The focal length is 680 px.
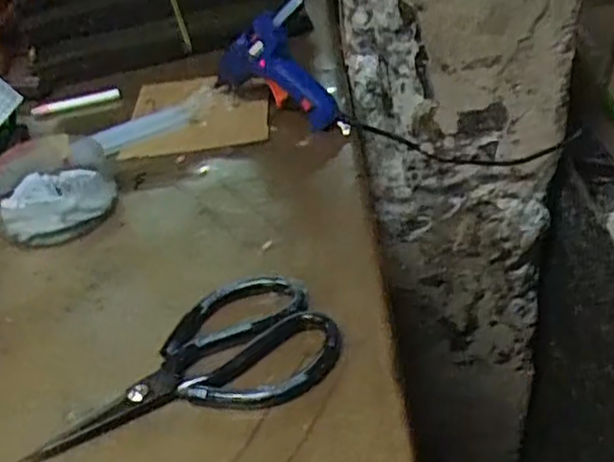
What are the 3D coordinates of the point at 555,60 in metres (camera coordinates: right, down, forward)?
(0.227, -0.155, 0.618)

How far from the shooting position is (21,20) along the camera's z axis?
2.469ft

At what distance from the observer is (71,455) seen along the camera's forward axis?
0.382 metres

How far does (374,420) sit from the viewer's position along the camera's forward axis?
0.375 meters

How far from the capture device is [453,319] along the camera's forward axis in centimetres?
83.2

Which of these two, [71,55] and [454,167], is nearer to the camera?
[454,167]

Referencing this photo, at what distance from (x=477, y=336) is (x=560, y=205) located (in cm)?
20.7

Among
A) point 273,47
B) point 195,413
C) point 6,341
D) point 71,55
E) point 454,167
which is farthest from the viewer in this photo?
point 71,55

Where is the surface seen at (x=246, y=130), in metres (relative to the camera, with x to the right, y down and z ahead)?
(-0.055, -0.093, 0.642)

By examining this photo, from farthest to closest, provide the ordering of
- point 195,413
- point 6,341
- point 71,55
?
point 71,55 → point 6,341 → point 195,413

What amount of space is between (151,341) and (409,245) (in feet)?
1.248

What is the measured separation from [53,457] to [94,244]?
0.633 feet

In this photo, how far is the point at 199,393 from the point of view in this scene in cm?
39.9

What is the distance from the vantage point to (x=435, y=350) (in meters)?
0.859

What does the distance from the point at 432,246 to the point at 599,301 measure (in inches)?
7.28

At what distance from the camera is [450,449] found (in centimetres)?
97.7

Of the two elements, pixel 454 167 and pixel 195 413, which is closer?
pixel 195 413

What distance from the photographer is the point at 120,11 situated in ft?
2.444

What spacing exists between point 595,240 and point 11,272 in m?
0.521

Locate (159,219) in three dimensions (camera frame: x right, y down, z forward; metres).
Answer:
(-0.117, -0.009, 0.553)

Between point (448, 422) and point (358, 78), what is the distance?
1.649 feet

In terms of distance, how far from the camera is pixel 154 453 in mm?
375

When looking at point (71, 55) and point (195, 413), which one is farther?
point (71, 55)
